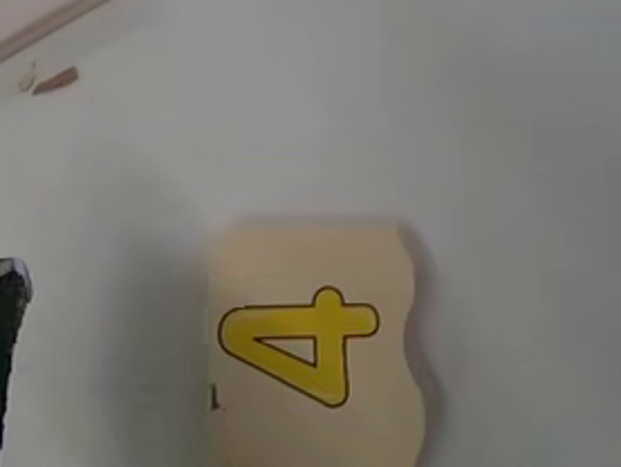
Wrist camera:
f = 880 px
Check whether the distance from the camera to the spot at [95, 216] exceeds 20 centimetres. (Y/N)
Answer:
N
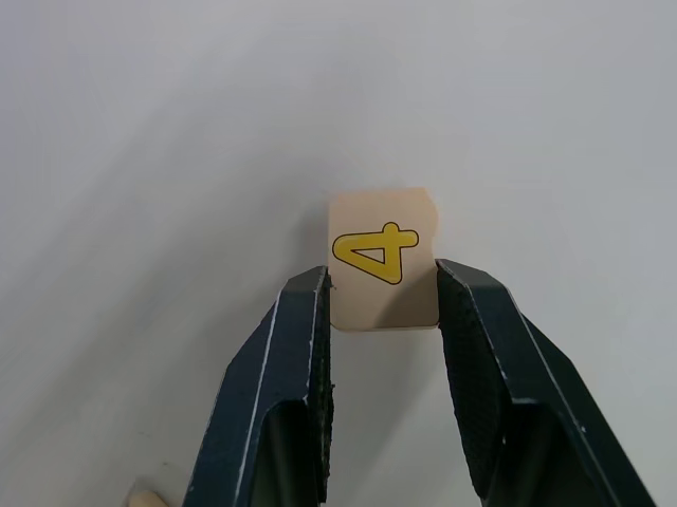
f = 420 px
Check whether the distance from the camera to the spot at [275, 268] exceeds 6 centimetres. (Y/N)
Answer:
Y
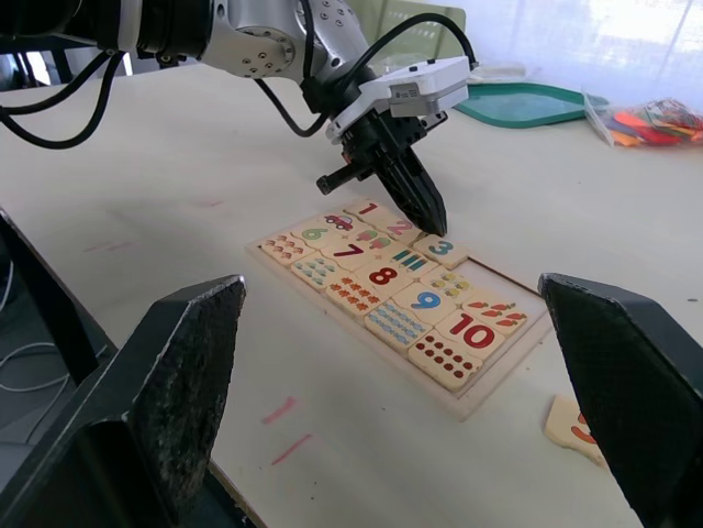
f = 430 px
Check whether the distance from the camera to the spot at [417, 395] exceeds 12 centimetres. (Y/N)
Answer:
Y
